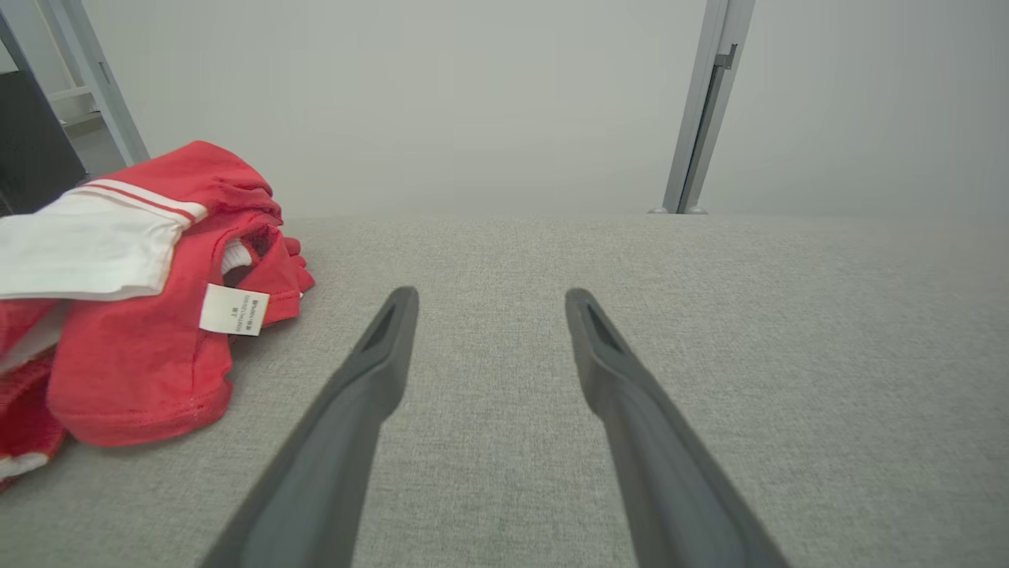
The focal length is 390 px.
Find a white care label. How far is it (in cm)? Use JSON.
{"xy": [232, 312], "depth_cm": 21.7}
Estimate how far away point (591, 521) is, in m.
0.160
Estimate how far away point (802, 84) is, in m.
0.573
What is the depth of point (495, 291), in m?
0.289
